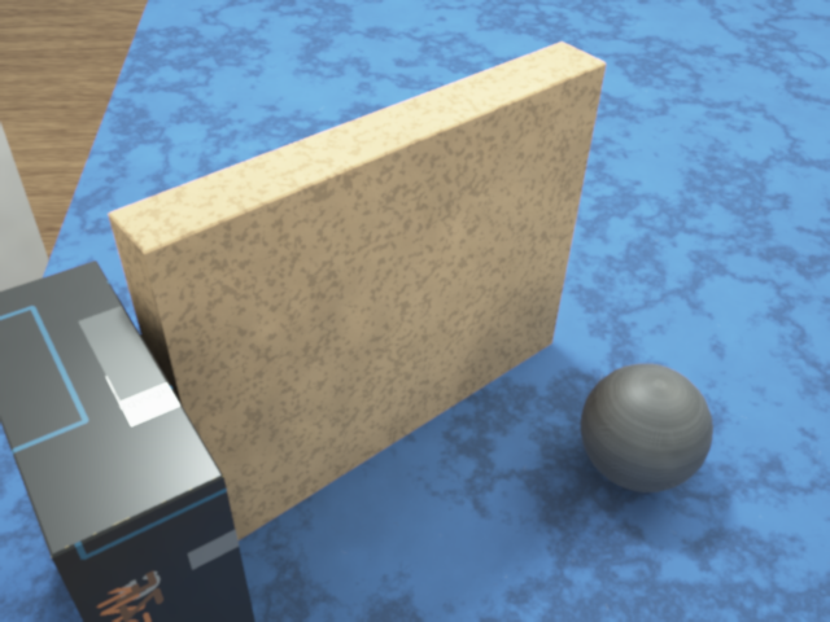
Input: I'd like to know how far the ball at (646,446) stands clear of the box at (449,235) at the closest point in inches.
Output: 2.4
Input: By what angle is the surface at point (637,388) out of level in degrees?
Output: 20
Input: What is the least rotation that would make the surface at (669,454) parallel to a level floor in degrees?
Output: 63
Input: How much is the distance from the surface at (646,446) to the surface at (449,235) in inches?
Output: 5.5
